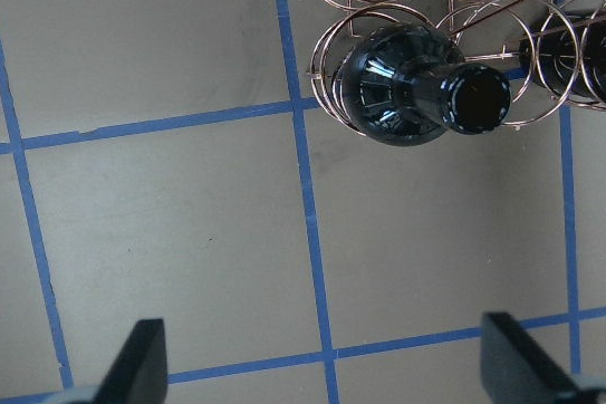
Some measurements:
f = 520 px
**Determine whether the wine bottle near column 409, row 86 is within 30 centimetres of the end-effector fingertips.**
Yes

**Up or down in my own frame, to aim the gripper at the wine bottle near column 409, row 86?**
Up

